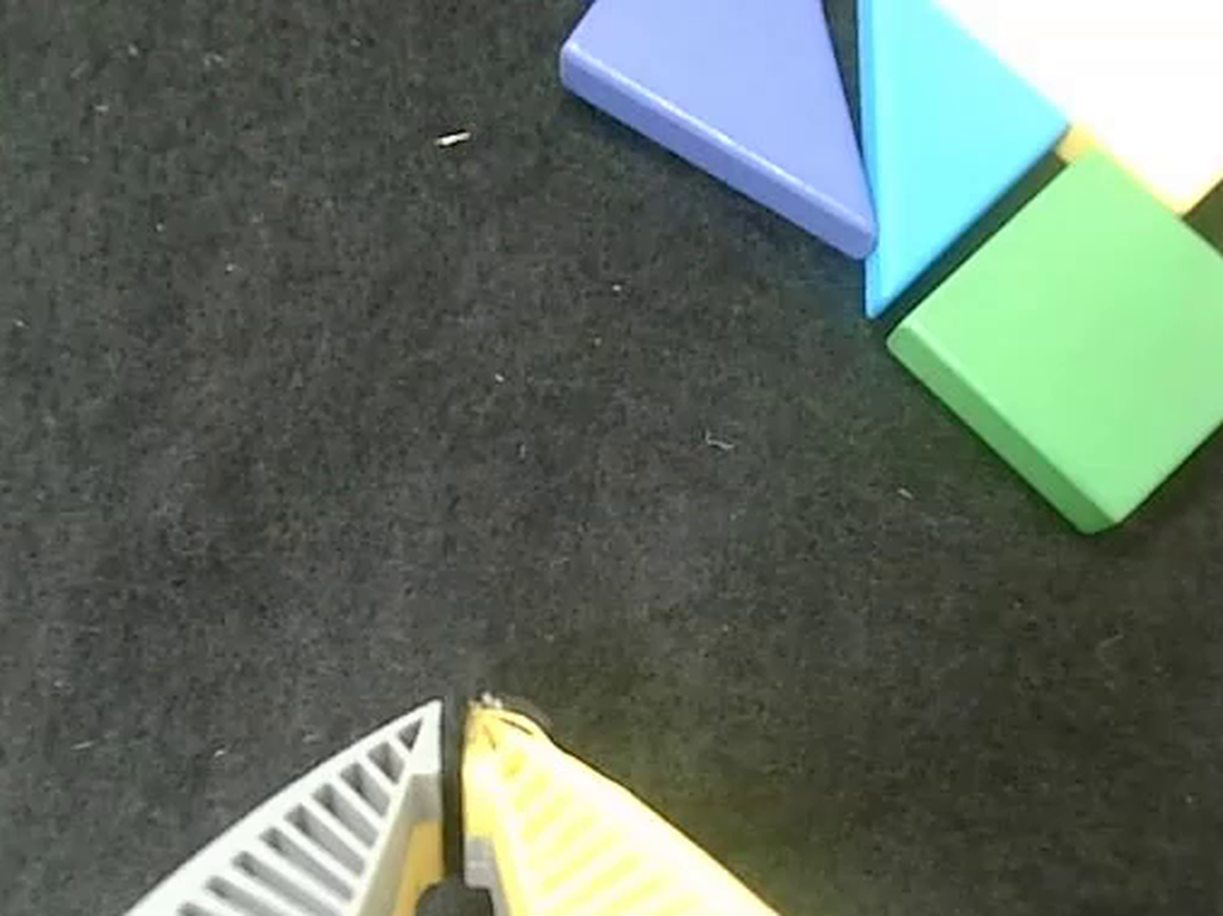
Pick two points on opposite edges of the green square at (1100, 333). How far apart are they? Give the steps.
Physical span ≈ 3.5 cm
Edges: (991, 443), (1198, 236)
Span in pixels = √((1198 - 991)² + (443 - 236)²) = 293 px
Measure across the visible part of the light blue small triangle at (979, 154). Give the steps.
Physical span ≈ 2.2 cm
Edges: (867, 158), (1045, 153)
Span in pixels = √((1045 - 867)² + (158 - 153)²) = 178 px
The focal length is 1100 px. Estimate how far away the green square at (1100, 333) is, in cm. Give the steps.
Distance from the camera = focal length · physical span / span in pixels = 1100 · 3.5 / 293 = 13.1 cm
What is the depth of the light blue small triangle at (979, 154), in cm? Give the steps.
Distance from the camera = focal length · physical span / span in pixels = 1100 · 2.2 / 178 = 13.6 cm
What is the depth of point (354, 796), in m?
0.108
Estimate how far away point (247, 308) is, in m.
0.149
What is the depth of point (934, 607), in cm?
14.0
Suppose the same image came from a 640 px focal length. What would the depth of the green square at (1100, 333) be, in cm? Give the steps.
Distance from the camera = focal length · physical span / span in pixels = 640 · 3.5 / 293 = 7.6 cm
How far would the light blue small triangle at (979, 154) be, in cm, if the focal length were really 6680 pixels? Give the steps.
Distance from the camera = focal length · physical span / span in pixels = 6680 · 2.2 / 178 = 82.6 cm
